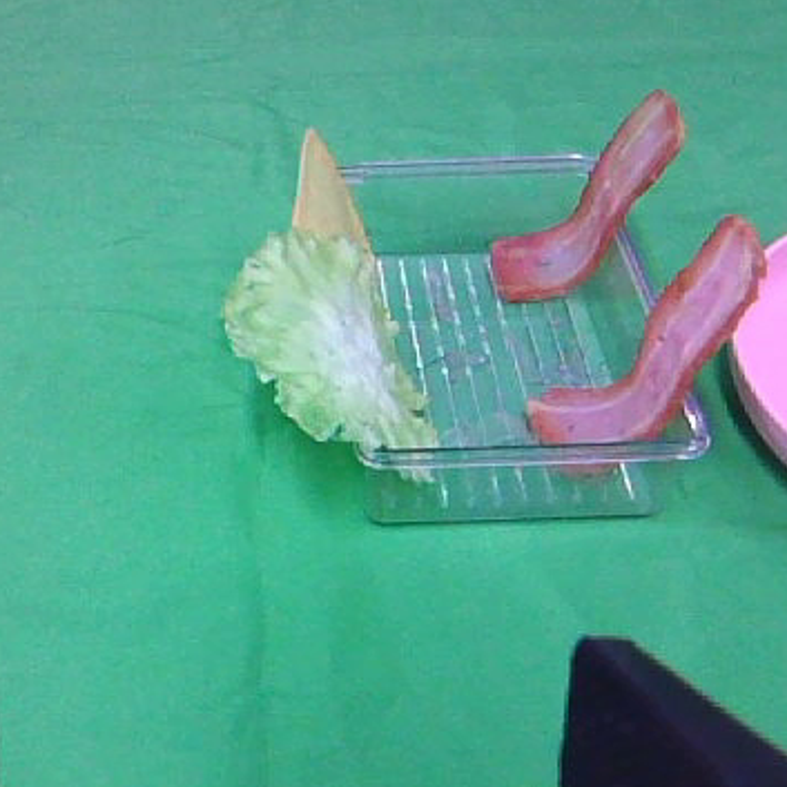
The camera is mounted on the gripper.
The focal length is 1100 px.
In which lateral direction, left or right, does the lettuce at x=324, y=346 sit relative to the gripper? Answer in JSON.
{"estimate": "right"}

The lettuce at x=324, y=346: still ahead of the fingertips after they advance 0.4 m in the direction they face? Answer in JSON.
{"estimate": false}

